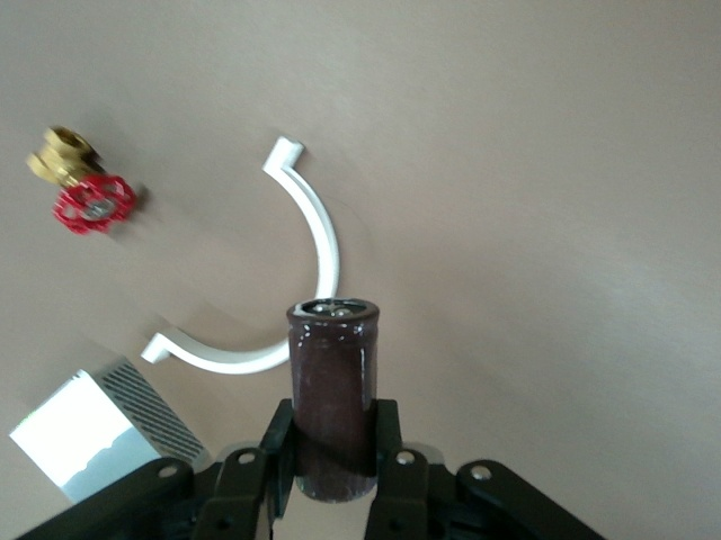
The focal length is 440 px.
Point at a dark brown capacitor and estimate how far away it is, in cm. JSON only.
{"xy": [334, 332], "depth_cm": 12.7}
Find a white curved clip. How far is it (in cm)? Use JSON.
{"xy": [174, 342], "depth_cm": 32.5}
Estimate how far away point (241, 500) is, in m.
0.093
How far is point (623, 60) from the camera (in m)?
0.264
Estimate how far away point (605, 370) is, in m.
0.307
